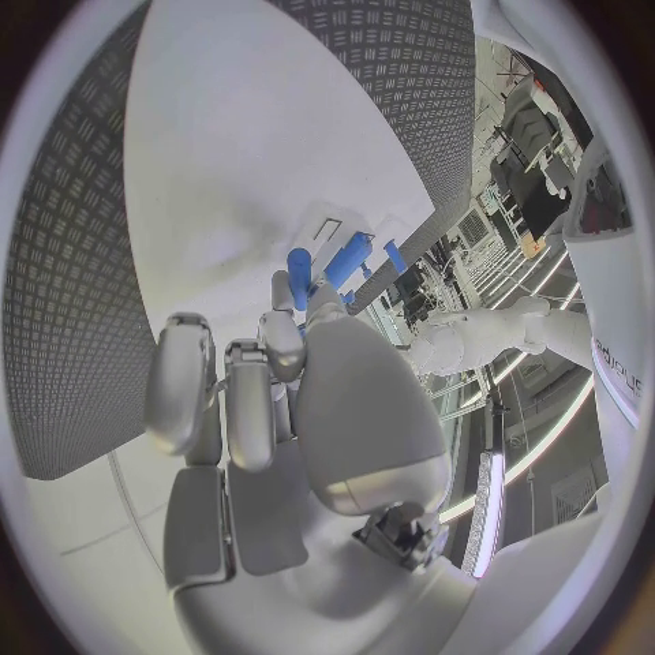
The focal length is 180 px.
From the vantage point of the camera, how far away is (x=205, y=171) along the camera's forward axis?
6.3 cm

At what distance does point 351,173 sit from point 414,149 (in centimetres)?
7.6

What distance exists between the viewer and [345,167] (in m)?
0.108

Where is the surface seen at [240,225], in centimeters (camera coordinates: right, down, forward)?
(-4.9, -4.9, 10.0)

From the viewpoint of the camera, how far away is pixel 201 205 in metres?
0.074

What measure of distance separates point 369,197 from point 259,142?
11.2cm

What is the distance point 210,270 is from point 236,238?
27 mm

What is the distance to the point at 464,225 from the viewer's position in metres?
1.751

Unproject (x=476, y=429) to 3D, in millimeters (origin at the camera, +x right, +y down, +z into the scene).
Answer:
(1975, 1042, 1692)

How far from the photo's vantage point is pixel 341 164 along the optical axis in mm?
105

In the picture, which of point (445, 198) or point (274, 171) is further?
point (445, 198)

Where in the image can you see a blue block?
(350, 255)

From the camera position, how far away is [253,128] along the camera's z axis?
6.1 cm

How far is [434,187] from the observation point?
20.6 centimetres

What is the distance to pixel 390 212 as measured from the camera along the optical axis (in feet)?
0.634

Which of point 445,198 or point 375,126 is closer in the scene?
point 375,126

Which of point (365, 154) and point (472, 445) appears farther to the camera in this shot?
point (472, 445)

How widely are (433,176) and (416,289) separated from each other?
165.4cm
